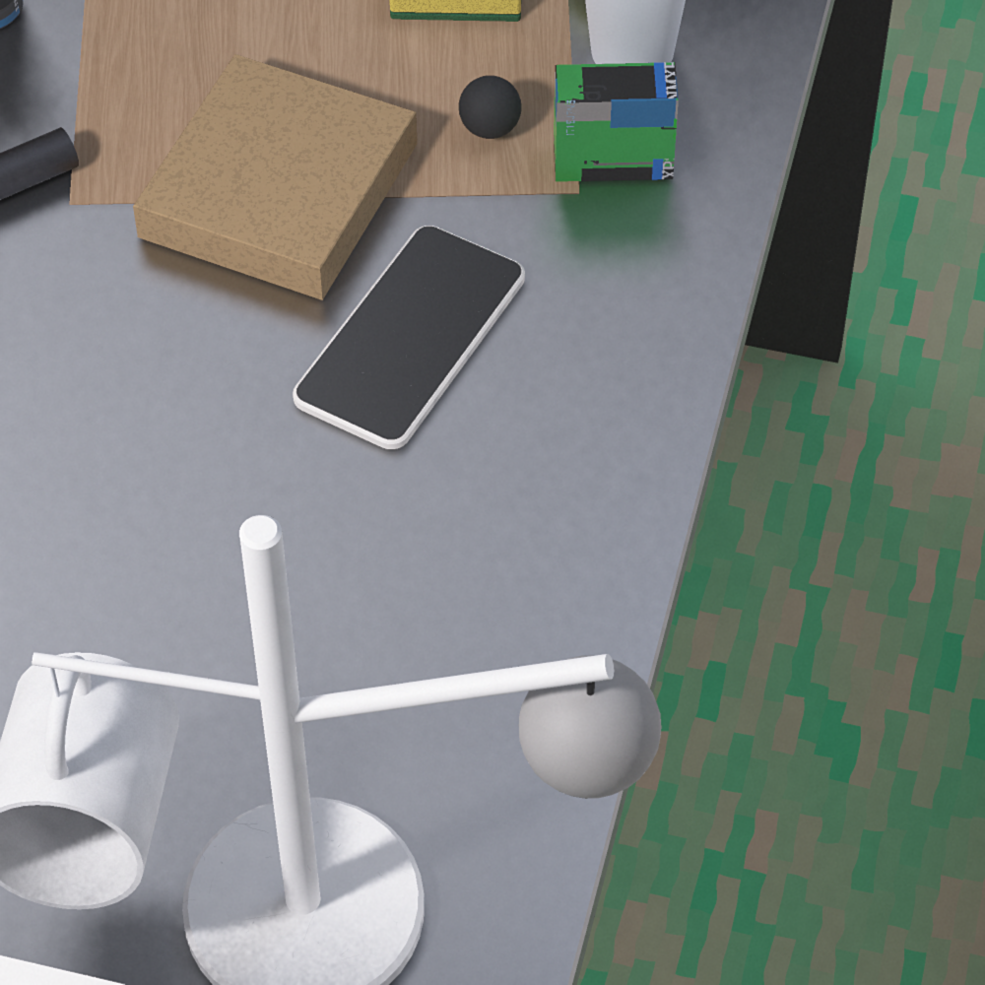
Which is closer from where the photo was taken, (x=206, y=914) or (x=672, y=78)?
(x=206, y=914)

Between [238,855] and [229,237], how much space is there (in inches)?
16.33

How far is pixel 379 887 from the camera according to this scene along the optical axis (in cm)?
156.4

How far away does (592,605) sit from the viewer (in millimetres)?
1685

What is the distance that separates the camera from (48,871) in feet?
4.881

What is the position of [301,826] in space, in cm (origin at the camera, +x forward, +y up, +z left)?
(148.3, -16.6, 9.5)

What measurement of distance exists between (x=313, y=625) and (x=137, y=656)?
100mm

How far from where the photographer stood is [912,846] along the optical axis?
2625mm

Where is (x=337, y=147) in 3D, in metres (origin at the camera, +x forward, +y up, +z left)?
(1.846, 0.213, 0.096)

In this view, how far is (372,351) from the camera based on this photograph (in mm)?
1782

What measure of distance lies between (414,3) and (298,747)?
2.224 ft

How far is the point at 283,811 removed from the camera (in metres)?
1.469

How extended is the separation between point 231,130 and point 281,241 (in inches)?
3.82

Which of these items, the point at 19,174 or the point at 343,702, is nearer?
the point at 343,702

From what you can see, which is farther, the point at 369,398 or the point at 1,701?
the point at 369,398

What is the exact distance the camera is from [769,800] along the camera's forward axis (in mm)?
2652

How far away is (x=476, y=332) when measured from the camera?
1.790 meters
